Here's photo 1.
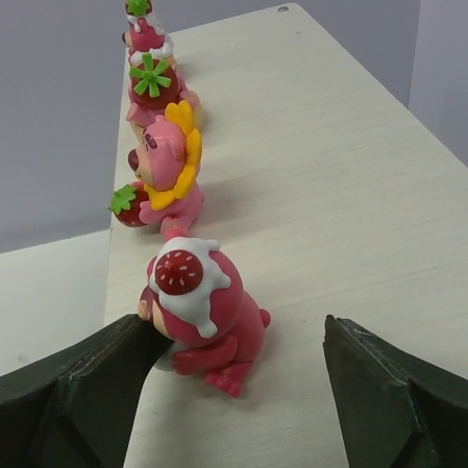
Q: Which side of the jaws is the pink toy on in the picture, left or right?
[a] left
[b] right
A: [a] left
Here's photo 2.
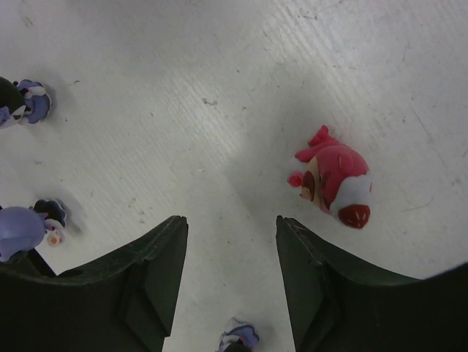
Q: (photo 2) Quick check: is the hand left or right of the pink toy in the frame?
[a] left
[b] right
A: [a] left
